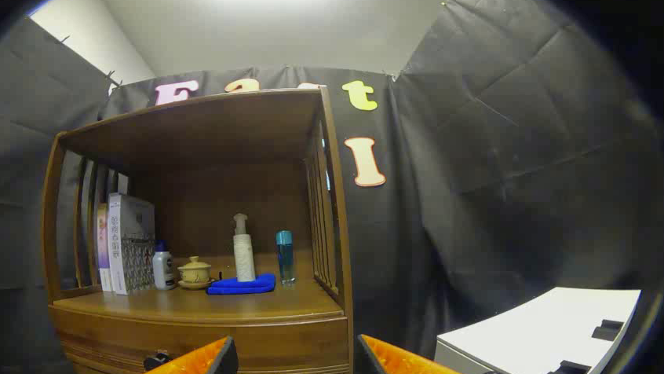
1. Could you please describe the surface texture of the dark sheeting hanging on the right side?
The dark sheeting looks wrinkled, with visible creases and folds.
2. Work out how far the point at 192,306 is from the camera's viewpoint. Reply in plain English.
The depth is 34.4 centimetres.
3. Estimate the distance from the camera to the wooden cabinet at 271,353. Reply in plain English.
Estimated at 26.3 centimetres.
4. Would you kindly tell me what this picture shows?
It shows a wooden cabinet holding books, bottles, a lidded cup and a blue cloth, in front of dark hanging sheets decorated with colourful letters.
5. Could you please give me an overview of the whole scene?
An open wooden cabinet stands against dark hanging sheets, with book-like items, several bottles, a lidded cup and a folded blue cloth on its shelf. Colourful letters are attached to the sheets above and beside it, and a white object with black clips sits at the lower right. The orange tips of a gripper are visible at the bottom edge.
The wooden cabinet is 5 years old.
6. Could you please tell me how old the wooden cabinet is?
The wooden cabinet is 5 years old.
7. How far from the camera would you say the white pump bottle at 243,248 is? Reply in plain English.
About 56.9 centimetres from the camera.
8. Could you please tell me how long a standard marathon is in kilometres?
About 42.2 kilometres
